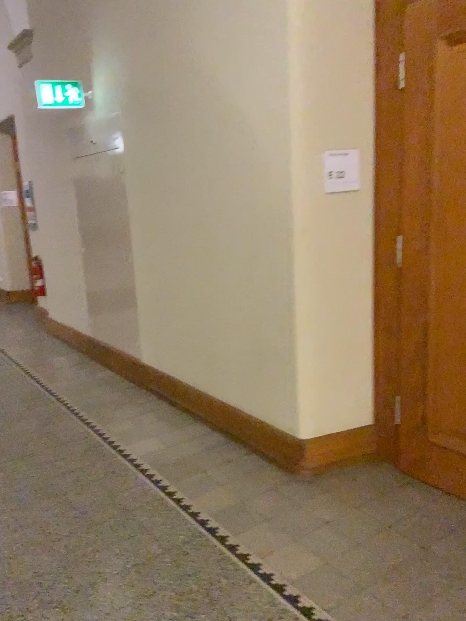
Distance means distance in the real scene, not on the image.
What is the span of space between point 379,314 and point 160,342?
6.31 ft

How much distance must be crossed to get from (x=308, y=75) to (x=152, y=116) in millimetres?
1539

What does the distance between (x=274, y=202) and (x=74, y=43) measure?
3195 mm

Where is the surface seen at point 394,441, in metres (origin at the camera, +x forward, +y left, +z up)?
(3.09, -0.90, -0.73)

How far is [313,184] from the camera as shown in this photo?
2.75m

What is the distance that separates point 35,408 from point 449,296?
10.1ft

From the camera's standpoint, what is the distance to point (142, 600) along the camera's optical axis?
7.08 feet

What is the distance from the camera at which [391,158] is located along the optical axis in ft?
9.19

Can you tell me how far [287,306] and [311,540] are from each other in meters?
1.15

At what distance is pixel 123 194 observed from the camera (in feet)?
14.7

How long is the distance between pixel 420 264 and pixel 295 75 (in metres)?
1.11

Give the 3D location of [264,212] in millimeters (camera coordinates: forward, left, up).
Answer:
(3005, -171, 532)

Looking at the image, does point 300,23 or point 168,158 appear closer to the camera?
point 300,23

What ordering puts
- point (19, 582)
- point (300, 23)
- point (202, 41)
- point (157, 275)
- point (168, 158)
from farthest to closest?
point (157, 275), point (168, 158), point (202, 41), point (300, 23), point (19, 582)

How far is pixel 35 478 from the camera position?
3.14m

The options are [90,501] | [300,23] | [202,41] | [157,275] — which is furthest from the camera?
[157,275]

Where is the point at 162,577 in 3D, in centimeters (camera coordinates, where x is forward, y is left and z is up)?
(228, 29, -110)

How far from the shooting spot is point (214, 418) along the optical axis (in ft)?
12.2

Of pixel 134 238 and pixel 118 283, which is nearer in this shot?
pixel 134 238

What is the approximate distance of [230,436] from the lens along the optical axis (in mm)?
3566

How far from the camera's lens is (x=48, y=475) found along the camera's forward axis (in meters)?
3.16

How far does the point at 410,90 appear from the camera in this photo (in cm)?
264

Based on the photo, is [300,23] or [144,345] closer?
[300,23]
